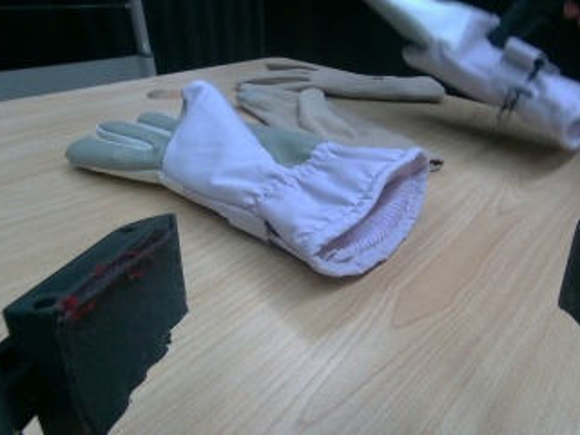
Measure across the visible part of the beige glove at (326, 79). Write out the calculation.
Actual size ≈ 23.1 cm
Opposite edges: (257, 74), (444, 90)
Apparent size = √((444 - 257)² + (90 - 74)²) = 188 px
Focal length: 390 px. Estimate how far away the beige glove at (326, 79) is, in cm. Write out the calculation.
Depth = focal length × actual size / apparent size = 390 × 23.1 / 188 = 47.9 cm
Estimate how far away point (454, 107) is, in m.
0.451
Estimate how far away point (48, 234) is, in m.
0.215
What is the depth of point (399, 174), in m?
0.207
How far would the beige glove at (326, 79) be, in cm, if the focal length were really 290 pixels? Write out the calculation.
Depth = focal length × actual size / apparent size = 290 × 23.1 / 188 = 35.6 cm
